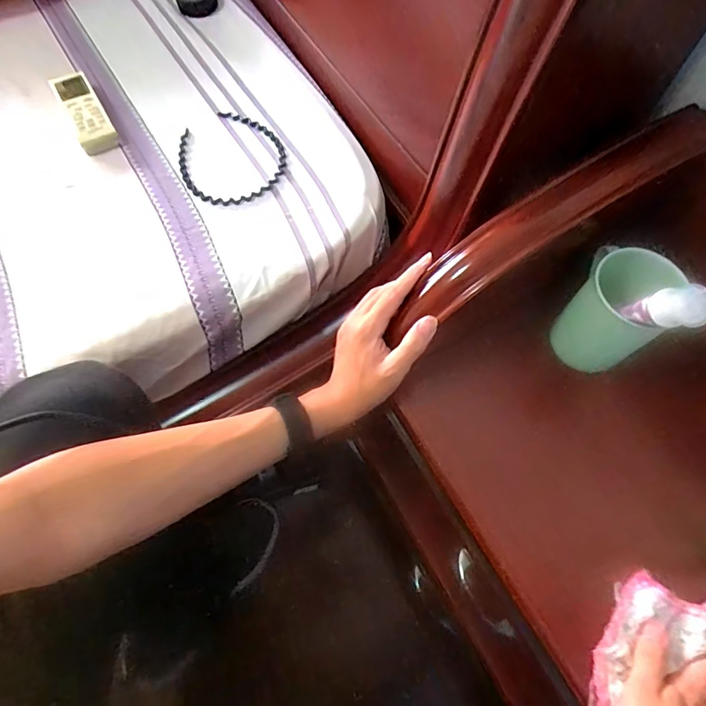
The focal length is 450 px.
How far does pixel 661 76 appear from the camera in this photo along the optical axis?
367mm

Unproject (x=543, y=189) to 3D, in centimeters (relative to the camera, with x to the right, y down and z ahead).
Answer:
(16.5, -14.1, 38.9)

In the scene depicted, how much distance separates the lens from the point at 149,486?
12.51 inches

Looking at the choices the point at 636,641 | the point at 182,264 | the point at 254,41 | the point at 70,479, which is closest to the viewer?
the point at 70,479

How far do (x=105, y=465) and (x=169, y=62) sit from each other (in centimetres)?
67.3

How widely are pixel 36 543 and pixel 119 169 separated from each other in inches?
17.20

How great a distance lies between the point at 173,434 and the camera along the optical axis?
1.147 feet

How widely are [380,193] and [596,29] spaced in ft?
0.81

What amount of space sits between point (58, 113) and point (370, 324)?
0.46m

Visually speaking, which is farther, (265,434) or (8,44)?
(8,44)

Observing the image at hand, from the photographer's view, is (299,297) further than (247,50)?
No

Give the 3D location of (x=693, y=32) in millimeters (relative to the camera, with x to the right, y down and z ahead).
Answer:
(259, -244, 343)

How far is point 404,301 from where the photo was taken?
1.381 feet

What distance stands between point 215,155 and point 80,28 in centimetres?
29.9

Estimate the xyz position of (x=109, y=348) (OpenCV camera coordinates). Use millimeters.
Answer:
(-236, -4, 438)

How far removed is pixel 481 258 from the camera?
1.315ft

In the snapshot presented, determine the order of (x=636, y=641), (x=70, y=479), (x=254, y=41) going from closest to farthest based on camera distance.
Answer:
1. (x=70, y=479)
2. (x=636, y=641)
3. (x=254, y=41)

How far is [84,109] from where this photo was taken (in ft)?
1.76

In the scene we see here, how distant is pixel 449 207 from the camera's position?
17.62 inches

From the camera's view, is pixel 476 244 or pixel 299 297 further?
pixel 299 297

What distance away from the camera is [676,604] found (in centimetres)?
37.2

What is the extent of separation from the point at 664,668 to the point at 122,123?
76.6cm

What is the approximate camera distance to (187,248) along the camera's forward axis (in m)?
0.47
